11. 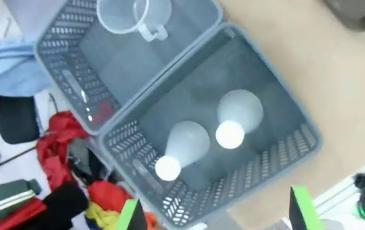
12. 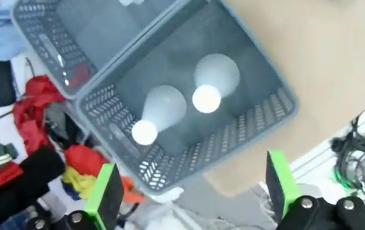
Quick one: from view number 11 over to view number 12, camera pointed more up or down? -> down
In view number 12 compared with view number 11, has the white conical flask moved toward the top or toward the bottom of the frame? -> toward the top
